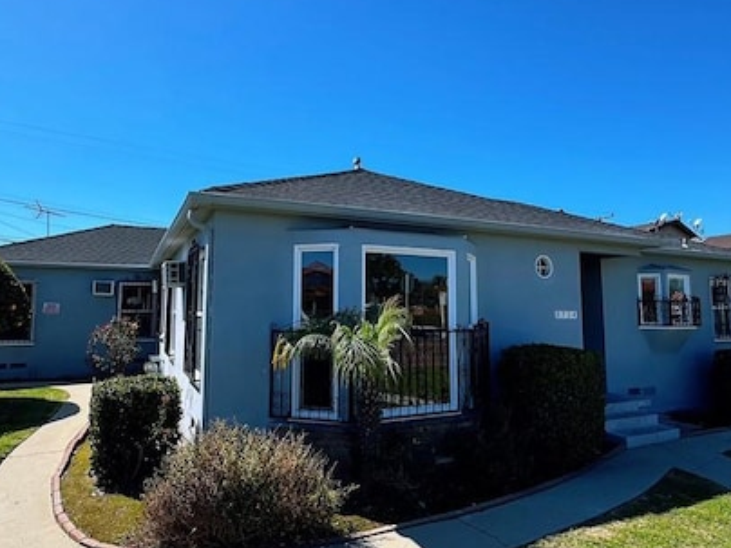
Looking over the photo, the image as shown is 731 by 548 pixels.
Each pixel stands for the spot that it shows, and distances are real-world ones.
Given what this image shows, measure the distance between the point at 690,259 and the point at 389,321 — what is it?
29.6ft

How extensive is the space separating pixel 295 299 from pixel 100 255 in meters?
11.8

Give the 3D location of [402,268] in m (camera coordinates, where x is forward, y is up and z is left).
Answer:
(6.76, 0.08, -0.49)

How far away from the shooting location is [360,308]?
6.30 meters

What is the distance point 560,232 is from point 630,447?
3596 millimetres

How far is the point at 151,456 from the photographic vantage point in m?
6.34

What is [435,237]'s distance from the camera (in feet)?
22.7

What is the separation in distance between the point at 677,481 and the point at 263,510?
5.40 meters

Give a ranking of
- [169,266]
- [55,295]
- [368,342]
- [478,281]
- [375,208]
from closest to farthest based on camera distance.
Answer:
1. [368,342]
2. [375,208]
3. [478,281]
4. [169,266]
5. [55,295]

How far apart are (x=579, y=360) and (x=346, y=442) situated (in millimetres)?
3669

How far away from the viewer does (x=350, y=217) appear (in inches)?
259

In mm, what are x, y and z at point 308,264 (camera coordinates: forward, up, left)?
(6393, 123, 776)

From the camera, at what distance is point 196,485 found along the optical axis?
4.48m

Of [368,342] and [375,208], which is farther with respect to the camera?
[375,208]

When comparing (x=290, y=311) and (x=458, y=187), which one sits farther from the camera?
(x=458, y=187)

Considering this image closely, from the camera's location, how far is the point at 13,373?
13.9 metres

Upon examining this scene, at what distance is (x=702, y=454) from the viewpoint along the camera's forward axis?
789 cm

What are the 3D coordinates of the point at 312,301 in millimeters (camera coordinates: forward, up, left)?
(6361, -355, 724)

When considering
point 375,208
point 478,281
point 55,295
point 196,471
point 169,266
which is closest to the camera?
point 196,471

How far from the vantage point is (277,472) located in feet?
15.5

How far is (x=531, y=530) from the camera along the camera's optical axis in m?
5.10

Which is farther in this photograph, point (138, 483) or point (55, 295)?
point (55, 295)

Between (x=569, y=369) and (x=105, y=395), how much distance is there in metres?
6.38
